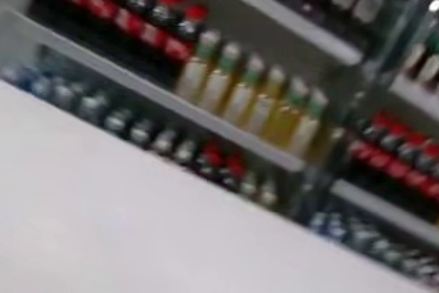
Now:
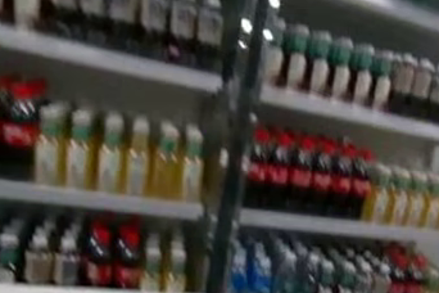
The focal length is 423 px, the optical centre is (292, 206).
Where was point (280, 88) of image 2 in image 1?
[410, 80]
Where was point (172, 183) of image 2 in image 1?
[286, 133]
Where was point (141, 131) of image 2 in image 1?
[276, 80]
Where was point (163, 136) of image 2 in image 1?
[292, 90]
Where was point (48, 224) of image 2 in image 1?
[170, 131]
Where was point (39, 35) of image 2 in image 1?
out of view
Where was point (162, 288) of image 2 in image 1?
hidden
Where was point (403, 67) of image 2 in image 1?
out of view
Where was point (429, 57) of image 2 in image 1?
out of view
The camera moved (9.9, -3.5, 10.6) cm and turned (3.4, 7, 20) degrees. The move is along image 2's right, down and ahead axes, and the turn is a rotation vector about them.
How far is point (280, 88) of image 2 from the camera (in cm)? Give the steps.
Match in image 1: (410, 80)
Lens distortion: small
Without the rotation = (410, 80) rotated by (-3.4, -7, -20) degrees = (312, 86)
Disparity in x = 312 - 280 = 32 px
Pixels from centre = 312 - 292 = 20 px
Depth = (focal length × move right - pixels from centre × move ahead) / disparity = (423 × 9.9 - 20 × 10.6) / 32 = (4187.7 - 212) / 32 = 3975.7 / 32 = 124.2 cm
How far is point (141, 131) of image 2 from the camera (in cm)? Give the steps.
Match in image 1: (276, 80)
Lens distortion: small
Without the rotation = (276, 80) rotated by (-3.4, -7, -20) degrees = (187, 126)
Disparity in x = 187 - 141 = 46 px
Pixels from centre = 187 - 292 = -105 px
Depth = (focal length × move right - pixels from centre × move ahead) / disparity = (423 × 9.9 - (-105) × 10.6) / 46 = (4187.7 - (-1113)) / 46 = 5300.7 / 46 = 115.2 cm
